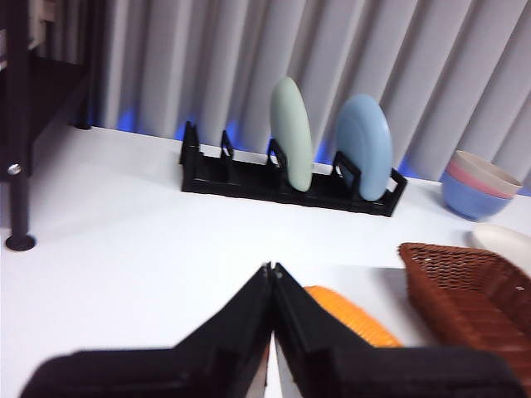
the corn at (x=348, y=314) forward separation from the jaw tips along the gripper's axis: 19.5 cm
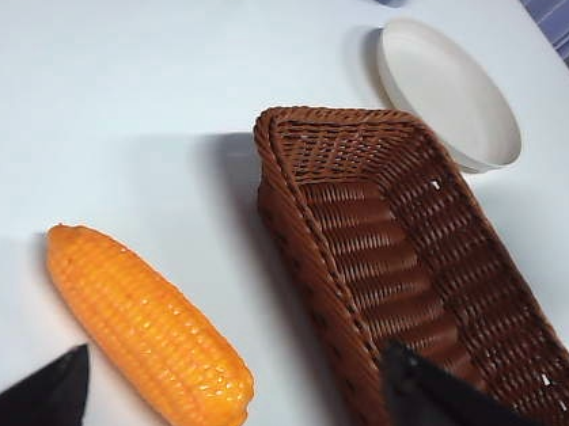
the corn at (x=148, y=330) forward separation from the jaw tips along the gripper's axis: 14.7 cm
